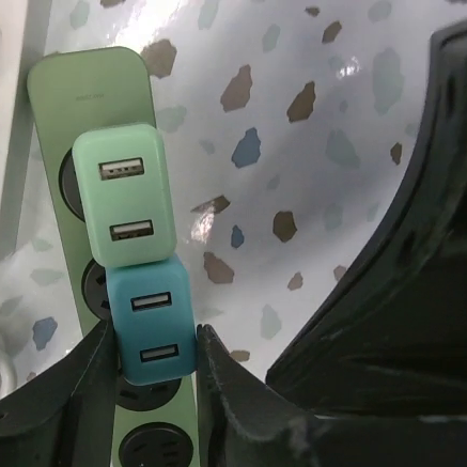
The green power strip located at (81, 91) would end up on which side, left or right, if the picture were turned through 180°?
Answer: right
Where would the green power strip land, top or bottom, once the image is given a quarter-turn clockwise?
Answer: top
